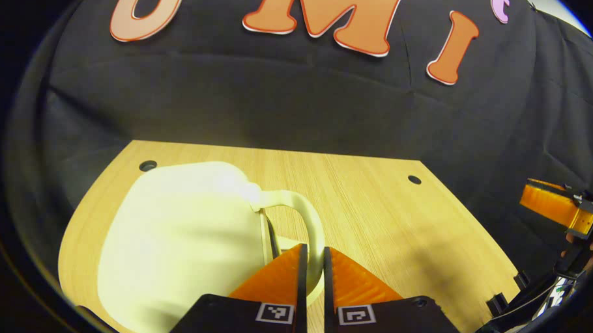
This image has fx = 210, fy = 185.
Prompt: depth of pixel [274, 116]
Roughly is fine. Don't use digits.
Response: Twenty-two inches

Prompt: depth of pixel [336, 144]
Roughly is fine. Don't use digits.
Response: Twenty-five inches

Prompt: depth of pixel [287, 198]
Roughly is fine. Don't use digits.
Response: Seven inches

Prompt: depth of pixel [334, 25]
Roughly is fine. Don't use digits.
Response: Fifteen inches

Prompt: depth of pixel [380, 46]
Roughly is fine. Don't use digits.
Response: Sixteen inches

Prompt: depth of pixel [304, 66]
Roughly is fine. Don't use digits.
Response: Eighteen inches

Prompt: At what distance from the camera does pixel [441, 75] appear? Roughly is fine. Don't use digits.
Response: Eighteen inches

